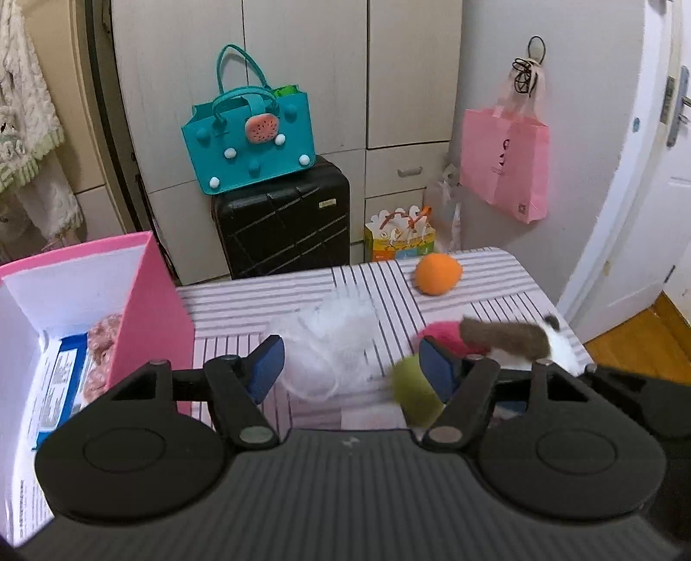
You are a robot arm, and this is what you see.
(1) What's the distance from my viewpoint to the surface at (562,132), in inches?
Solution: Around 24.4 in
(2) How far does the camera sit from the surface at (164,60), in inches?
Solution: Around 23.6 in
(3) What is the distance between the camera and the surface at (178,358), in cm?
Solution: Around 21.3 cm
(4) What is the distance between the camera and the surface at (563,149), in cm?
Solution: Around 63.3 cm
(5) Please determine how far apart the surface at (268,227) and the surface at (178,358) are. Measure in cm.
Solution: Around 59.4 cm
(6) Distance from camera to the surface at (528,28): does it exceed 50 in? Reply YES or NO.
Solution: NO
